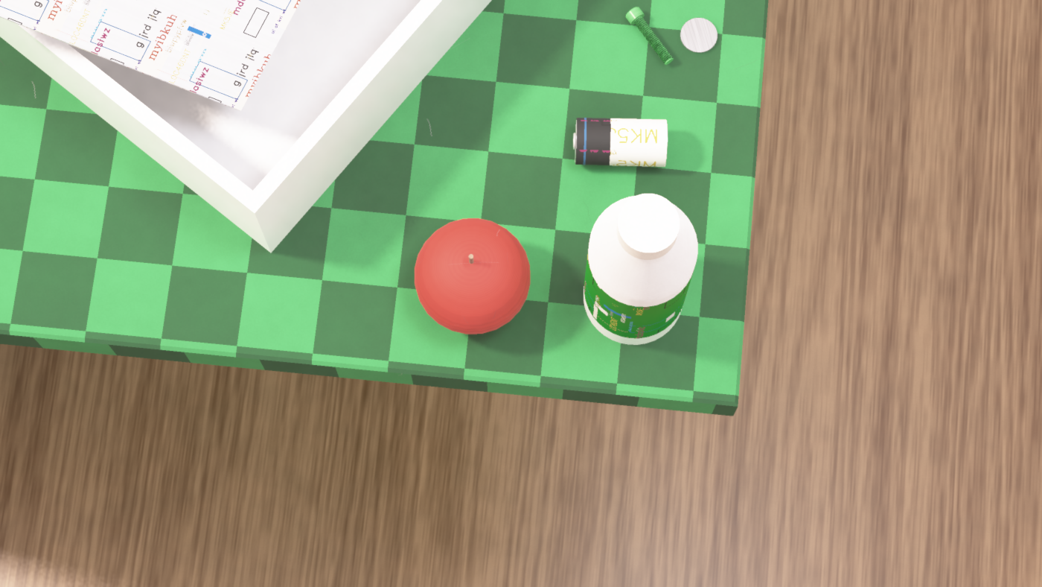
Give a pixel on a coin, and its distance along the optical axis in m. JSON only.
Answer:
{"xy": [698, 35], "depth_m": 1.190}

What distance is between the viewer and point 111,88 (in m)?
1.104

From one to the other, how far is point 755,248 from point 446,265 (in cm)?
90.9

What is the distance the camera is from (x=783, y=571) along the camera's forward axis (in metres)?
1.892

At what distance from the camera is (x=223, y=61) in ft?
3.641

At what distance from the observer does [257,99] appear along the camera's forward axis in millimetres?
1179

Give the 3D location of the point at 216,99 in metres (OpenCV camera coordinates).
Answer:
(-0.163, -0.103, 1.121)

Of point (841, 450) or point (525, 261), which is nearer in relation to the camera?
point (525, 261)

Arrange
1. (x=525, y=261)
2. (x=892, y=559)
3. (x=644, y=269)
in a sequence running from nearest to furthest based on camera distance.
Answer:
(x=644, y=269) → (x=525, y=261) → (x=892, y=559)

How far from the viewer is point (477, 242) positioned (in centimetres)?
110.2

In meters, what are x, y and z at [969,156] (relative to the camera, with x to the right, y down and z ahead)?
(0.426, -0.130, 1.994)

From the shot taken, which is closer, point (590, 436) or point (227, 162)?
point (227, 162)

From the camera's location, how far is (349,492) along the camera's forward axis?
75.20 inches

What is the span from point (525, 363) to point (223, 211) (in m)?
0.186

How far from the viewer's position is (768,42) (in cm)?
202.3

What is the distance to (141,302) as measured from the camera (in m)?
1.152

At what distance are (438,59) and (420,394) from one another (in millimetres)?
781

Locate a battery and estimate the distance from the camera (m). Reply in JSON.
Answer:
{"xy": [621, 141], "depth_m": 1.149}

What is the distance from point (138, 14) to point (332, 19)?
14.1cm
